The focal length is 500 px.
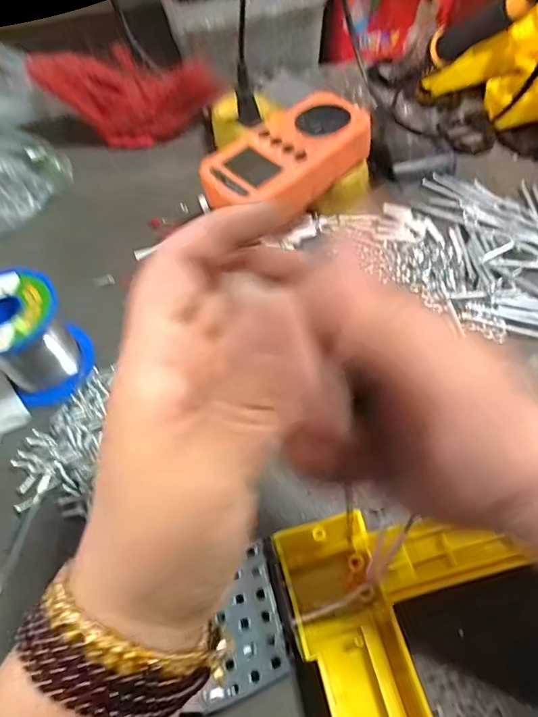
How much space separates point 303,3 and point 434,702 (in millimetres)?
576

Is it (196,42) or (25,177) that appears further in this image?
(196,42)

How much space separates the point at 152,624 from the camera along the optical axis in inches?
5.36

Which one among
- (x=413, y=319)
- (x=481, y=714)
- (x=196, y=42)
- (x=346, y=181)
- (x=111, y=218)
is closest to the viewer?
(x=413, y=319)

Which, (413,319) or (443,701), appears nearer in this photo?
(413,319)

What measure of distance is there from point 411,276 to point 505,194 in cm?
13.8

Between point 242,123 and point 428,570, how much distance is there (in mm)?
388

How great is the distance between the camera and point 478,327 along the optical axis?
1.170 ft

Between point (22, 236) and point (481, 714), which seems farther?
point (22, 236)

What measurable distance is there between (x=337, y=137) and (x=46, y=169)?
0.835 feet

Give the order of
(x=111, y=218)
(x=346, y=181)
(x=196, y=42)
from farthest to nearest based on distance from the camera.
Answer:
(x=196, y=42) → (x=111, y=218) → (x=346, y=181)

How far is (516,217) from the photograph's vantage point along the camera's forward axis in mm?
413

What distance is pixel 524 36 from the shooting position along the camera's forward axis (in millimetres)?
474

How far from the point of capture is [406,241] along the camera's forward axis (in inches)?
15.72

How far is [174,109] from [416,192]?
240mm

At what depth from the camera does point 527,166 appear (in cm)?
45.6

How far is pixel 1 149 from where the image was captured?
1.447ft

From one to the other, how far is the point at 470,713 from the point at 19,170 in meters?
0.502

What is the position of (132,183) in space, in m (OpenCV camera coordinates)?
(-0.128, -0.163, 0.470)

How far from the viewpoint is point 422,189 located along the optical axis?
1.429 ft

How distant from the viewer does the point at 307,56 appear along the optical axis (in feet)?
1.777

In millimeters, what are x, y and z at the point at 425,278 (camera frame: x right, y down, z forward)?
(117, -60, 378)

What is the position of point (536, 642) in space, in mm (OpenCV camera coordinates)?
(130, 139, 246)
